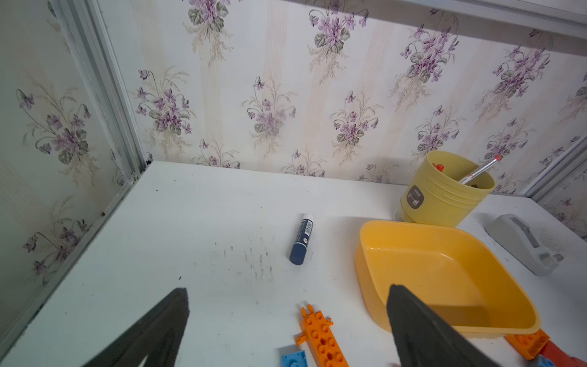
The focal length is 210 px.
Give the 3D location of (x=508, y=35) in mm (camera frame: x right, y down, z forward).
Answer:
(454, -282, 427)

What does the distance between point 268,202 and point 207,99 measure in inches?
9.90

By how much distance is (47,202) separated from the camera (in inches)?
12.94

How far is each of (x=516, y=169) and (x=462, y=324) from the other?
57.6 centimetres

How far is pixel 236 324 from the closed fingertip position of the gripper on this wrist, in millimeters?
245

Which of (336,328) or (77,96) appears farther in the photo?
(77,96)

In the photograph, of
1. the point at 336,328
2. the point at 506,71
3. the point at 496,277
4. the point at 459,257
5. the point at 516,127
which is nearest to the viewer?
the point at 336,328

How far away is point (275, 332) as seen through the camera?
286 mm

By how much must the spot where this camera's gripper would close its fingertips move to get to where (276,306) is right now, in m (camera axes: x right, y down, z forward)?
(-0.019, 0.124, 0.215)

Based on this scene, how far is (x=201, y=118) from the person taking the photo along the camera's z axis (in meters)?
0.476

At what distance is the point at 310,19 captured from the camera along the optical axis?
388 mm

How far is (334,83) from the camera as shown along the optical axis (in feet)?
1.496

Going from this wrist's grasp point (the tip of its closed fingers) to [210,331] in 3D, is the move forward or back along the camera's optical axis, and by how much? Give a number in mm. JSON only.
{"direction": "forward", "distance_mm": 181}

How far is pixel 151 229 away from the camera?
373 millimetres

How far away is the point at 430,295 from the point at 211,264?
0.374 metres

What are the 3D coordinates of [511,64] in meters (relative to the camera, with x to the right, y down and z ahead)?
(0.497, -0.244, 0.460)

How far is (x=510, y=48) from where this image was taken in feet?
1.447

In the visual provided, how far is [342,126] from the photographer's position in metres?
0.514

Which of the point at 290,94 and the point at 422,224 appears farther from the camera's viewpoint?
the point at 290,94

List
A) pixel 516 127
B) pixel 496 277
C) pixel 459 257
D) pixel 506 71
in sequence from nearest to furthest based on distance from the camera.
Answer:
pixel 496 277
pixel 459 257
pixel 506 71
pixel 516 127

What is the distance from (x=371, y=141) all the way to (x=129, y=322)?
57.4cm

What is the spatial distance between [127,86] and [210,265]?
1.273 ft

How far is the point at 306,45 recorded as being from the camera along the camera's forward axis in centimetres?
41.1

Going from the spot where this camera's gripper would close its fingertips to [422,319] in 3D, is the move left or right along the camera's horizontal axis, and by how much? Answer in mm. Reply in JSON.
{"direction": "right", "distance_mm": 48}

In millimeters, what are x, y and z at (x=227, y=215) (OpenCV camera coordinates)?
(-127, 65, 421)

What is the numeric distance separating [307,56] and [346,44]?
0.264 ft

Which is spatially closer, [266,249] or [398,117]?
[266,249]
